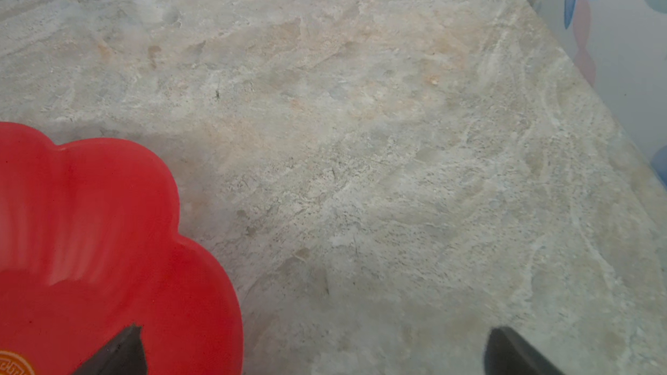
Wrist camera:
* **the red flower-shaped plate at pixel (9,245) horizontal offset from tool tip:** left: 16.8 cm
* **TCP advance needed to reach the red flower-shaped plate:** 9.5 cm
